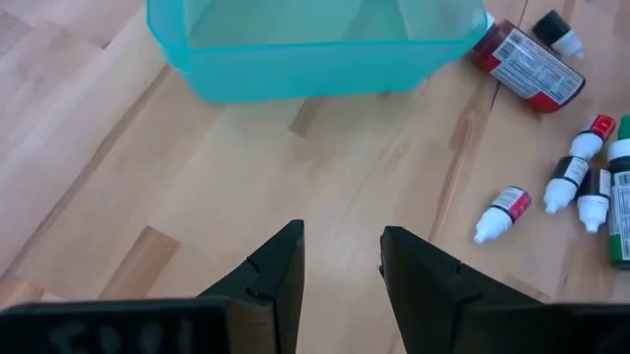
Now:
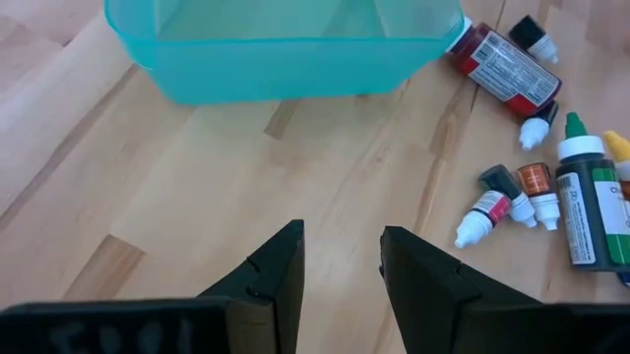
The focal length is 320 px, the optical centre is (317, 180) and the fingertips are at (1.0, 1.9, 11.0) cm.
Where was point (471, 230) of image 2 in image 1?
[491, 226]
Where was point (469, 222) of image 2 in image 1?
[488, 219]
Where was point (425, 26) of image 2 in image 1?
[448, 25]
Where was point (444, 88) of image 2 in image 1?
[465, 85]
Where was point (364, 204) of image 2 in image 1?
[384, 199]
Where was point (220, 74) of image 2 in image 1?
[250, 75]
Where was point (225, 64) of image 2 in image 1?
[255, 66]
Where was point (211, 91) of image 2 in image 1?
[240, 91]
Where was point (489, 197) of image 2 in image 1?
[509, 194]
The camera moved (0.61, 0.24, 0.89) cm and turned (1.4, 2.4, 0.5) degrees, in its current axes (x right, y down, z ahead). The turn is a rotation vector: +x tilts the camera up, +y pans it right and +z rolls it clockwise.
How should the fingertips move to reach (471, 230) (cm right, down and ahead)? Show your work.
Match in image 1: (491, 226)
Lens distortion: small
With the camera's turn undone = (491, 226) rotated by (-1.4, -2.4, -0.5) degrees = (475, 231)
Disparity in x = 475 - 471 = 4 px, too small to triangulate
Depth by eye ≈ 20.6 cm
Right of the camera = (x - centre x) × depth / focal length = (471 - 317) × 20.6 / 320 = 9.9 cm
Down from the camera = (y - centre y) × depth / focal length = (230 - 180) × 20.6 / 320 = 3.2 cm
From the fingertips = (right, down, depth) - fingertips = (9.9, 3.2, 20.6) - (1.0, 1.9, 11.0) = (8.9, 1.3, 9.6) cm
If I closed now, would that point be between the fingertips? no
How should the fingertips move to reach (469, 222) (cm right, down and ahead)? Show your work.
Match in image 1: (488, 219)
Lens distortion: small
With the camera's turn undone = (488, 219) rotated by (-1.4, -2.4, -0.5) degrees = (472, 225)
Disparity in x = 472 - 469 = 3 px, too small to triangulate
Depth by eye ≈ 20.9 cm
Right of the camera = (x - centre x) × depth / focal length = (469 - 317) × 20.9 / 320 = 9.9 cm
Down from the camera = (y - centre y) × depth / focal length = (222 - 180) × 20.9 / 320 = 2.7 cm
From the fingertips = (right, down, depth) - fingertips = (9.9, 2.7, 20.9) - (1.0, 1.9, 11.0) = (8.9, 0.8, 9.9) cm
If I closed now, would that point be between the fingertips? no
